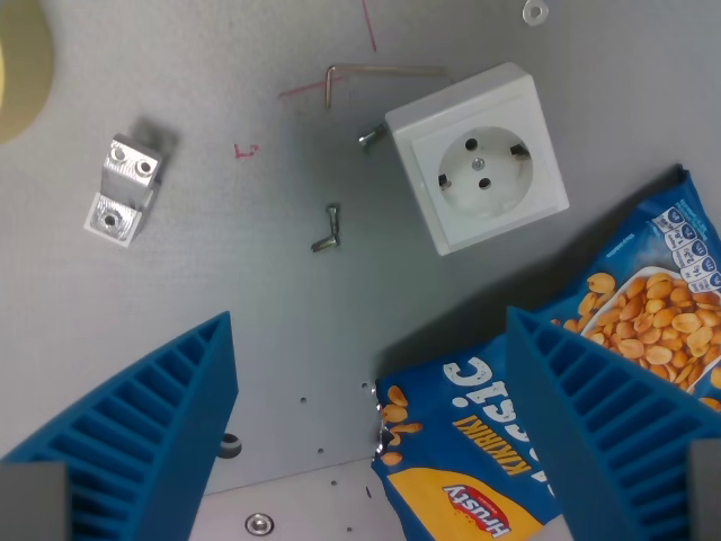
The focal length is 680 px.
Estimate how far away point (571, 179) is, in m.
0.349
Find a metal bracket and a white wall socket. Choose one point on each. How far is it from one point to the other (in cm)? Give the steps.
Metal bracket: at (128, 186), depth ≈ 31.8 cm
White wall socket: at (479, 188), depth ≈ 31.3 cm
Offset in the image plane ≈ 16.2 cm
Depth offset = 31.8 - 31.3 = 0.5 cm
Straight-line distance = √(offset in the image plane² + depth offset²) = √(16.2² + 0.5²) = 16.2 cm
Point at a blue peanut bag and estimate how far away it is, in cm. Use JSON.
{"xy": [459, 468], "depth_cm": 37.1}
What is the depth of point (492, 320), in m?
0.382
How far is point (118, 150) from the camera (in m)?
0.309
